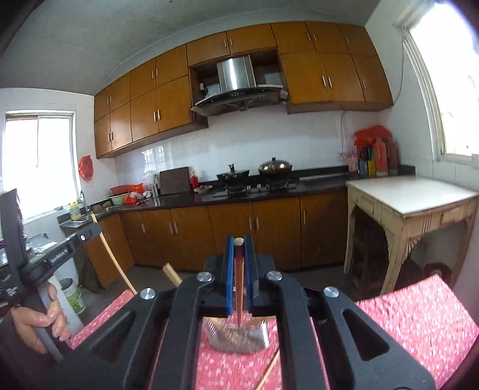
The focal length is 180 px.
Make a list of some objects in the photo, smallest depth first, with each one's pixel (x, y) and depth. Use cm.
red bottle: [392, 150], 125.2 cm
red bottle: [379, 147], 126.3 cm
range hood: [239, 89], 134.4 cm
red plastic bag: [367, 136], 143.3 cm
metal cooking pot: [274, 169], 152.8 cm
metal cooking pot: [233, 177], 157.8 cm
gas stove: [239, 190], 161.8 cm
red plastic bag: [85, 167], 170.7 cm
red plastic bag: [128, 199], 198.8 cm
red bottle: [193, 179], 199.8 cm
dark cutting board: [175, 181], 206.1 cm
red plastic bag: [139, 188], 212.6 cm

